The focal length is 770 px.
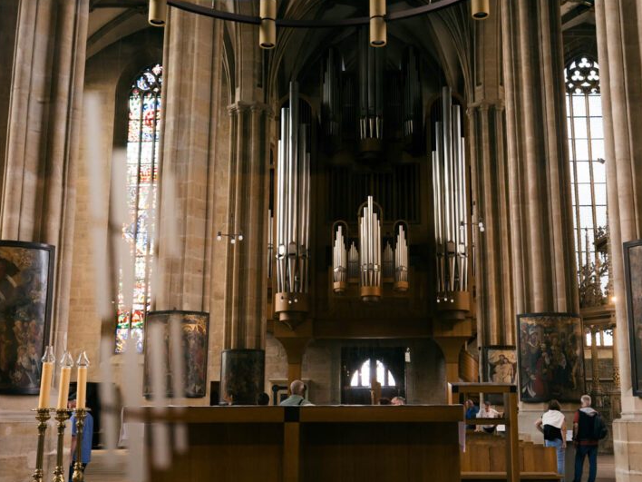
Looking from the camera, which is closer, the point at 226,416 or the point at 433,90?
the point at 226,416

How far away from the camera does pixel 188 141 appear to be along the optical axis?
11481 millimetres

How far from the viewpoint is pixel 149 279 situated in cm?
2010

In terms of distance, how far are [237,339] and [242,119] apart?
219 inches

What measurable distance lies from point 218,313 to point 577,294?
40.4 ft

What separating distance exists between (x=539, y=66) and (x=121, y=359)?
46.6 ft

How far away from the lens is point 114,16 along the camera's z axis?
21943mm

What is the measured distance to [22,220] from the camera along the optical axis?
286 inches

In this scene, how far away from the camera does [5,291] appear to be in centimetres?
695

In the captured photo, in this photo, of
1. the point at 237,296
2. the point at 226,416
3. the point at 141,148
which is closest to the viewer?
the point at 226,416

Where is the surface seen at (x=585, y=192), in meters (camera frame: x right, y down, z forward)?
(7.47, -1.36, 21.42)

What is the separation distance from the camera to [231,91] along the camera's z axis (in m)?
19.9

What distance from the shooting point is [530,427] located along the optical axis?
34.7 feet

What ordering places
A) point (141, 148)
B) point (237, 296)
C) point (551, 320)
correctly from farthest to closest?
point (141, 148), point (237, 296), point (551, 320)

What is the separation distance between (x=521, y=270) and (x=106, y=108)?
1472 cm

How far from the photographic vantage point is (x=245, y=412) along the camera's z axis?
4.54 meters

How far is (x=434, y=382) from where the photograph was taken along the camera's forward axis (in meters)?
21.6

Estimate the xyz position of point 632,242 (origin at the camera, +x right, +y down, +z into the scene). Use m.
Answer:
(2.60, 0.02, 6.32)

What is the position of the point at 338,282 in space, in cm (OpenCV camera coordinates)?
(44, 103, 1911)

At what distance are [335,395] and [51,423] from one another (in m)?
15.3

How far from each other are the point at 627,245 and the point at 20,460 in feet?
18.2

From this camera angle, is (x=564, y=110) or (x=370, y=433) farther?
(x=564, y=110)
